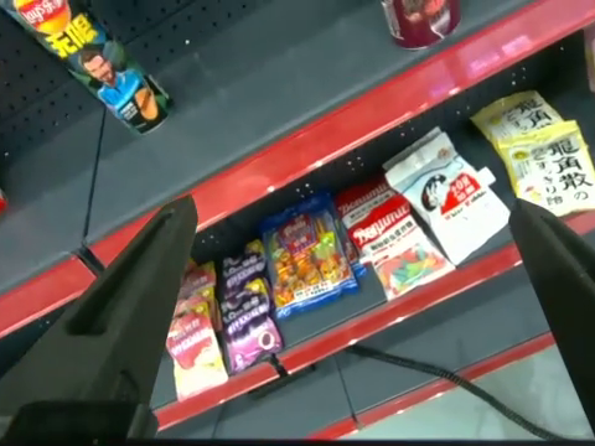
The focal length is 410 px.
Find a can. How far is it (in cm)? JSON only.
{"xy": [57, 20], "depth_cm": 40.1}
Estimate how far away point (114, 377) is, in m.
0.079
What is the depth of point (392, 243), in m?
0.728
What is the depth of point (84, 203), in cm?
48.7
